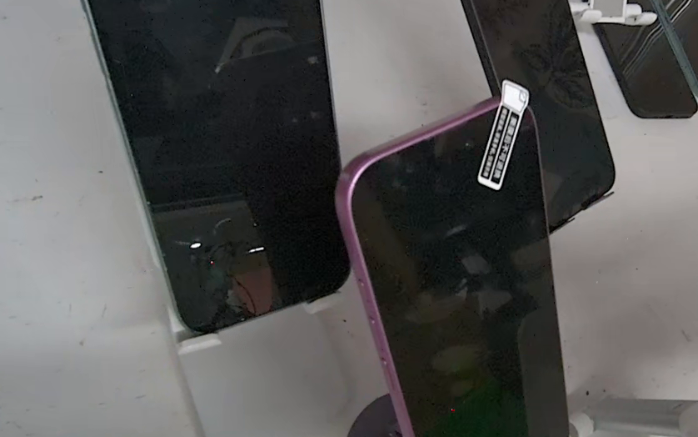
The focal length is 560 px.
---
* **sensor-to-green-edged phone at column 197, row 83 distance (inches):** 7.9
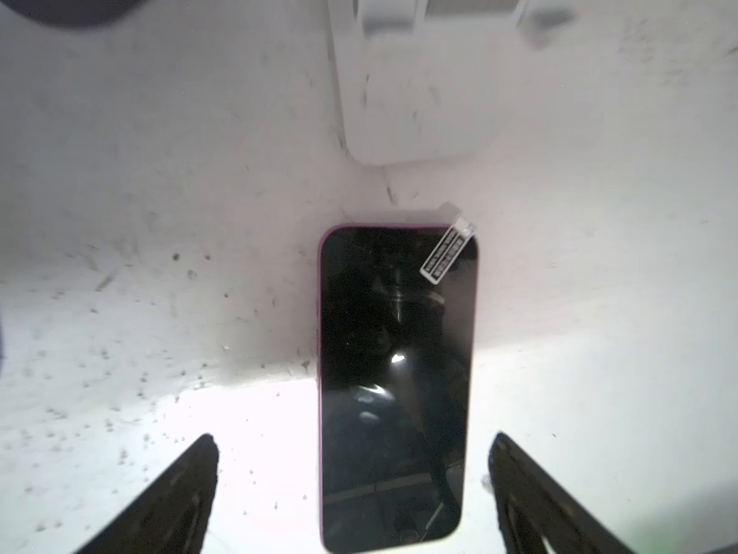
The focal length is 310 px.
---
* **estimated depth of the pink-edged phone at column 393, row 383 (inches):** 5.6
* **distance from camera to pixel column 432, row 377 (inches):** 5.7
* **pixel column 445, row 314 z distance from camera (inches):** 5.6
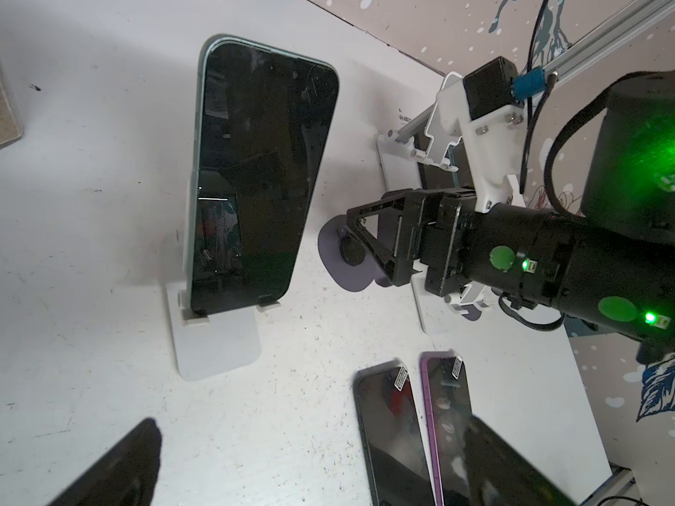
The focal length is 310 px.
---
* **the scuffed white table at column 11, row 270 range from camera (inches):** 7.2
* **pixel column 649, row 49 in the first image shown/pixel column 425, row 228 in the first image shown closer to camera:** pixel column 425, row 228 in the first image shown
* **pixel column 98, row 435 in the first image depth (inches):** 10.3
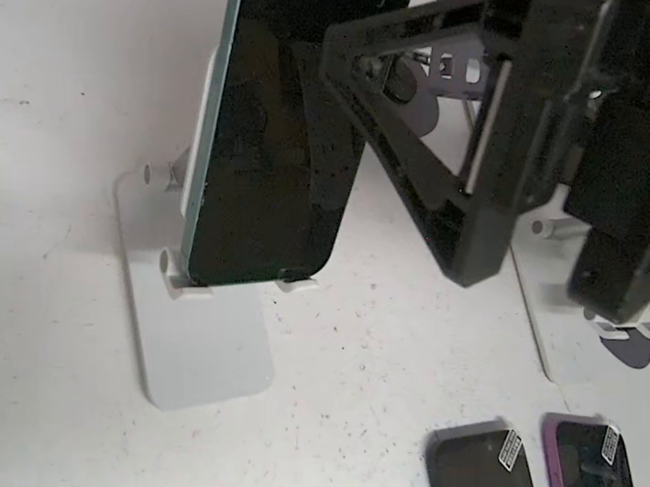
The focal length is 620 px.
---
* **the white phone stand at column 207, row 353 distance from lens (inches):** 11.5
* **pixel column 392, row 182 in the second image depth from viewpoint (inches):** 5.4
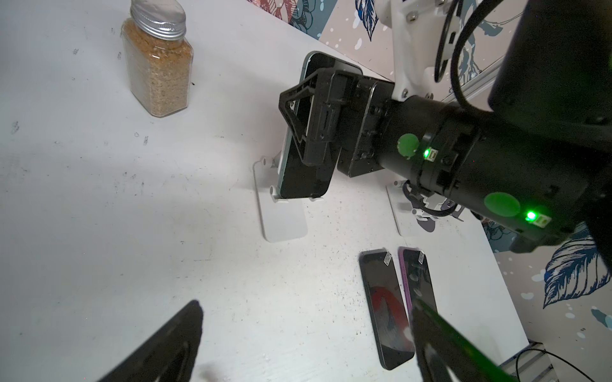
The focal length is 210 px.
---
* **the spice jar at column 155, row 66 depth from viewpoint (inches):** 8.2
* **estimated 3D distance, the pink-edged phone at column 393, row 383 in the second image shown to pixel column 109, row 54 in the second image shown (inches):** 6.5
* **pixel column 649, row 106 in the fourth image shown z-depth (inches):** 5.2
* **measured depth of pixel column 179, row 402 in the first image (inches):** 10.7
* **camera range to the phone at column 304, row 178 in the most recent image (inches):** 9.9
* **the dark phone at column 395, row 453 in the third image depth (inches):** 12.3
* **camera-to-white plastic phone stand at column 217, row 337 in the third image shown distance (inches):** 9.4
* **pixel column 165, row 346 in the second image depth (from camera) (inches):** 5.0
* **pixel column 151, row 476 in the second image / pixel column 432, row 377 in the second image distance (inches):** 5.1
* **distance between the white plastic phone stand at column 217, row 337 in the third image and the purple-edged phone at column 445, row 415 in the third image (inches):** 10.7
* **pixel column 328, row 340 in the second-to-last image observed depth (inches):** 13.6
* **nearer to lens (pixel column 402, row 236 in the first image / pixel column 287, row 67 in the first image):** pixel column 402, row 236 in the first image
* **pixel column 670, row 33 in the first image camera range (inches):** 19.2
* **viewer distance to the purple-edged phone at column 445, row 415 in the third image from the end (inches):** 14.3
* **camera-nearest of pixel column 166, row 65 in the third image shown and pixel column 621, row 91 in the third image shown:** pixel column 621, row 91 in the third image shown
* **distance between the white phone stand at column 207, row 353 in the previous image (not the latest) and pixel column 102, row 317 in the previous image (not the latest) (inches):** 2.0
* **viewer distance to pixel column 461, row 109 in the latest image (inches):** 5.4
